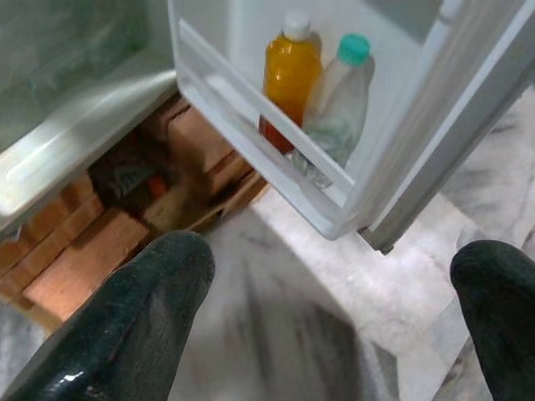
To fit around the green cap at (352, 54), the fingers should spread 28 mm.
